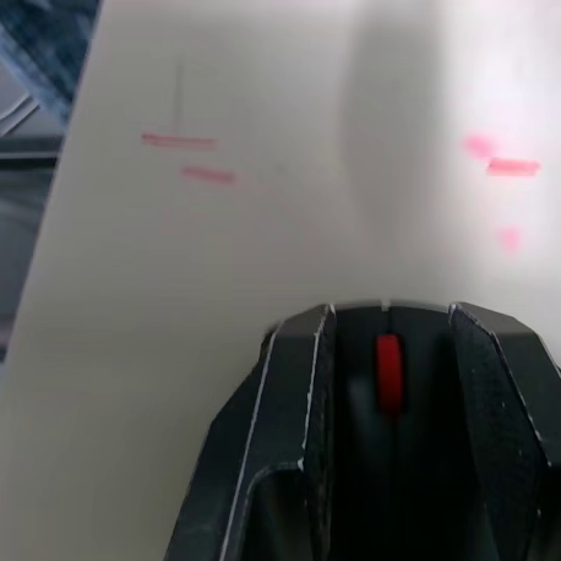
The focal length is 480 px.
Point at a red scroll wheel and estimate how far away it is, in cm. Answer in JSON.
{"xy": [386, 366], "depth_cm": 9.4}
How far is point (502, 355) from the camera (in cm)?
7.1
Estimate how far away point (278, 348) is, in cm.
7.6
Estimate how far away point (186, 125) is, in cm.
14.0
